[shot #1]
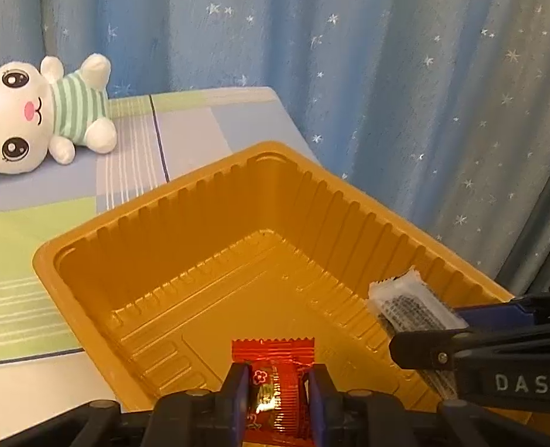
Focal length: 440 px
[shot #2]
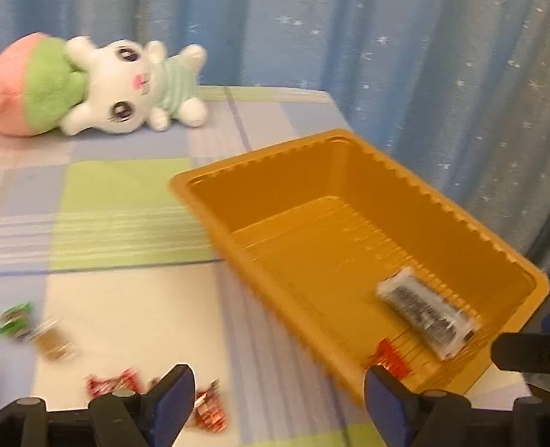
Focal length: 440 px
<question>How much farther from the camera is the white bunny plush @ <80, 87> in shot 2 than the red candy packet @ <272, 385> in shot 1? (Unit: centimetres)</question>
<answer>34.9 cm</answer>
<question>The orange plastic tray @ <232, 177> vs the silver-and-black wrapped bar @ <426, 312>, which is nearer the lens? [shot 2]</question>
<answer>the silver-and-black wrapped bar</answer>
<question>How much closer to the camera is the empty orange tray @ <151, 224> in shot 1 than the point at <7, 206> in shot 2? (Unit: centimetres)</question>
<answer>11.2 cm</answer>
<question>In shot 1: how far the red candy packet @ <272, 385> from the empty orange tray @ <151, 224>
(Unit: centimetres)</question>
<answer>18.2 cm</answer>
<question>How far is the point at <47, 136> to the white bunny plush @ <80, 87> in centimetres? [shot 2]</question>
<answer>8.6 cm</answer>
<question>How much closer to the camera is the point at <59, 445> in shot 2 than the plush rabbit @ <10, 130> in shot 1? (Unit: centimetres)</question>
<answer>30.2 cm</answer>
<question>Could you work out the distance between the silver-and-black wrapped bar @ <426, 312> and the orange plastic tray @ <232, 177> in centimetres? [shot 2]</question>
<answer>20.2 cm</answer>
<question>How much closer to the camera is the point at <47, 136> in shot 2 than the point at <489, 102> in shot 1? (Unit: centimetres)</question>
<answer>40.3 cm</answer>
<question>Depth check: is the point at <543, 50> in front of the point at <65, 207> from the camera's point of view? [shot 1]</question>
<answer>no</answer>
